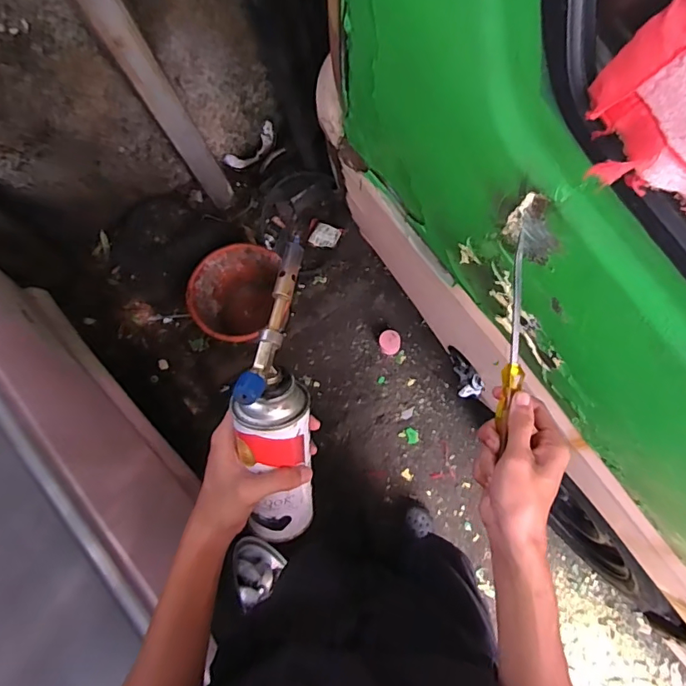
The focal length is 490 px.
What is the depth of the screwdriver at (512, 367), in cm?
44.6
